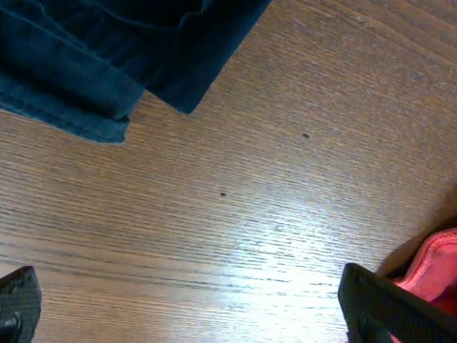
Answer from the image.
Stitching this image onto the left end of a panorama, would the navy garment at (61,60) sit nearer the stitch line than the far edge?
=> no
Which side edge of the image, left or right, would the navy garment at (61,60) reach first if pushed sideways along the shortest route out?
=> left
